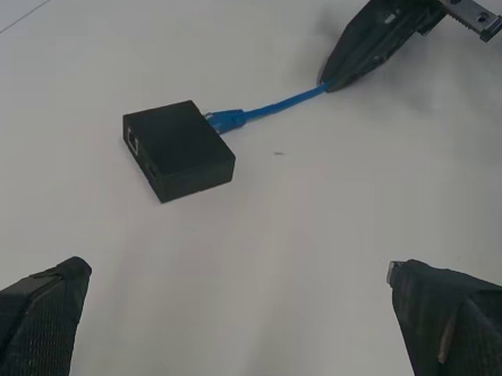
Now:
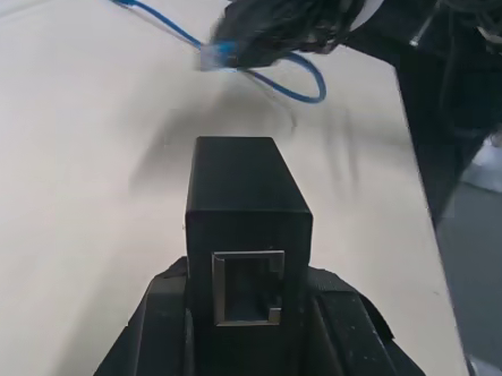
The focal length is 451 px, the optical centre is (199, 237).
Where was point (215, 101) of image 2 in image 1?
[312, 26]
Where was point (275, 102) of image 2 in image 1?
hidden
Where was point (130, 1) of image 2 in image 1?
out of view
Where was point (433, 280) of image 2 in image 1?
out of view
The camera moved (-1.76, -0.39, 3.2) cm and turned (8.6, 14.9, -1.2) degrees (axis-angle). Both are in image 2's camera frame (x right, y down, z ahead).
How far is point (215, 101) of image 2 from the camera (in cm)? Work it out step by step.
Match in image 1: (312, 26)
Lens distortion: small
Corrected for the turn = (312, 26) rotated by (-8.6, -14.9, 1.2) degrees = (193, 110)
Shift in x = 193 - 215 = -22 px
Pixels from centre = 193 - 199 = -6 px
Depth = (focal length * move right - pixels from centre * move ahead) / shift = (451 * (-1.76) - (-6) * 3.2) / (-22) = (-793.76 - (-19.2)) / (-22) = -774.56 / (-22) = 35.2 cm
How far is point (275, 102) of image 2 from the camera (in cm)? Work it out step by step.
Match in image 1: hidden, so can't triangulate
Depth: about 38.4 cm
